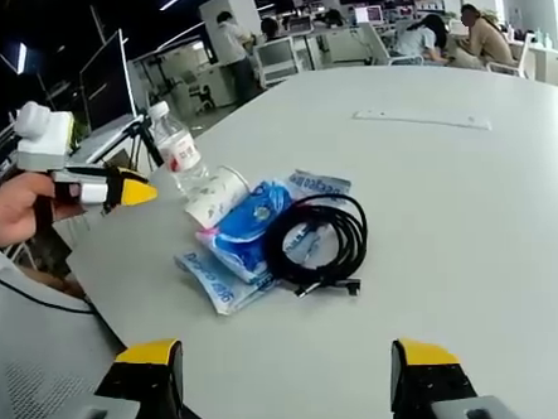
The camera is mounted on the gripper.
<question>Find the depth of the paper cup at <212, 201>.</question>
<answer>~33cm</answer>
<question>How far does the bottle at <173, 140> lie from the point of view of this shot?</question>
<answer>~37cm</answer>
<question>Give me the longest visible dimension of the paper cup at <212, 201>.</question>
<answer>~8cm</answer>
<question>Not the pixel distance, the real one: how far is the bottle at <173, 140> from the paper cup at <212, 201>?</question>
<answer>~13cm</answer>
